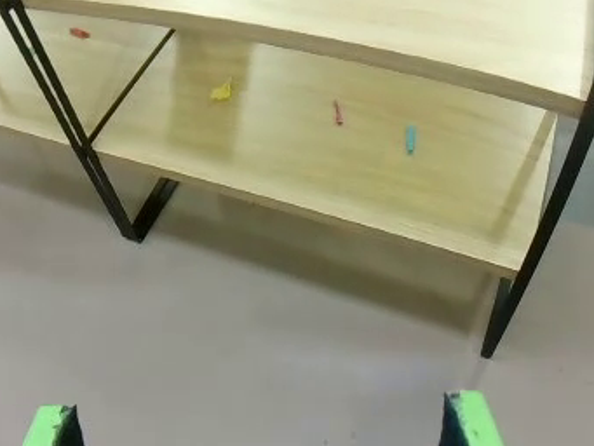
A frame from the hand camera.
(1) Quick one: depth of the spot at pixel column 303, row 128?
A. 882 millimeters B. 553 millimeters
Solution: B.
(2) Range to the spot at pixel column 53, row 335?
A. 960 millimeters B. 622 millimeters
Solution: B.
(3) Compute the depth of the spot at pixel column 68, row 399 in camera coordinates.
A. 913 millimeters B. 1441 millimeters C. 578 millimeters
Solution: C.
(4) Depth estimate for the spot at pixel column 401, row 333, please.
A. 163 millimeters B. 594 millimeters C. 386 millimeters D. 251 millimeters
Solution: B.
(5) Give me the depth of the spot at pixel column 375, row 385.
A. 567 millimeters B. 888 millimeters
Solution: A.
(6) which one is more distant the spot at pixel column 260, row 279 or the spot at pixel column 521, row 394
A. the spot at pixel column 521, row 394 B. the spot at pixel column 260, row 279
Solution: B.
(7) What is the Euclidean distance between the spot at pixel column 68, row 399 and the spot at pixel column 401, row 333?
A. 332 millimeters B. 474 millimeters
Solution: A.
